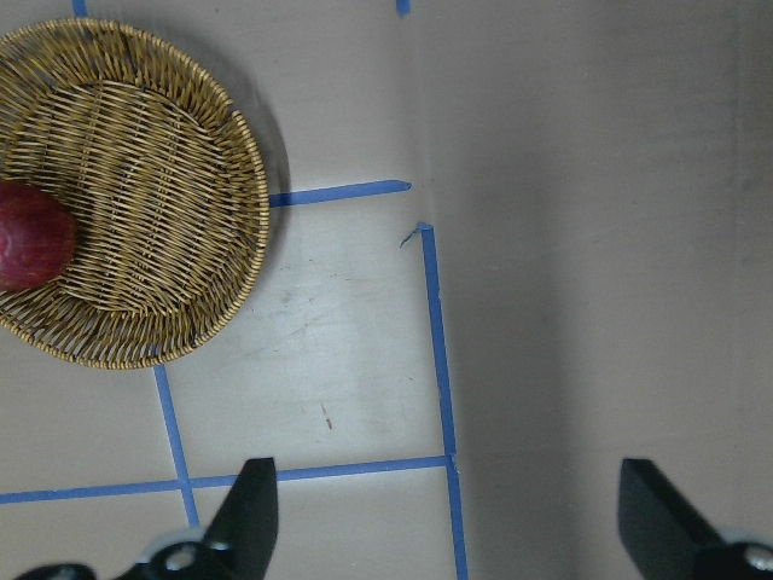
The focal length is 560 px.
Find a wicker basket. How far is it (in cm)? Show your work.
Position in the image: (116, 123)
Opposite edges: (134, 29), (134, 367)
Span in pixels = 367 - 29 = 338 px
Real span ≈ 24.1 cm
Depth = focal length * real span / span in pixels = 560 * 24.1 / 338 = 39.9 cm
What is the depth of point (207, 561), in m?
0.098
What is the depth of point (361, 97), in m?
0.415
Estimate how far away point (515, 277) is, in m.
0.444
